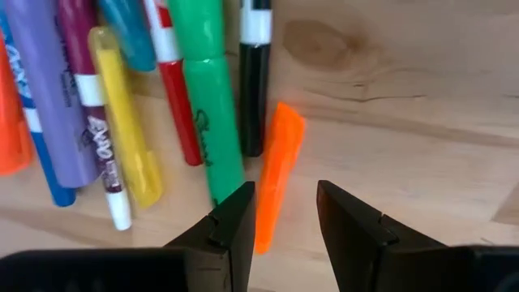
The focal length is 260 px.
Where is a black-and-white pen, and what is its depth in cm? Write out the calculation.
Location: (255, 49)
Edges: (240, 77), (267, 78)
Apparent size = √((267 − 240)² + (78 − 77)²) = 27 px
Actual size ≈ 1.0 cm
Distance = focal length × actual size ÷ apparent size = 260 × 1.0 ÷ 27 = 9.6 cm
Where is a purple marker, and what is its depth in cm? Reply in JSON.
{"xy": [31, 15], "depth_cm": 9.3}
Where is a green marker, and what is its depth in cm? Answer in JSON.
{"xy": [197, 15], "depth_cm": 8.7}
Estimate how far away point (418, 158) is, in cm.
11.7
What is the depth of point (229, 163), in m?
0.11
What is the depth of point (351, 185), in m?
0.13
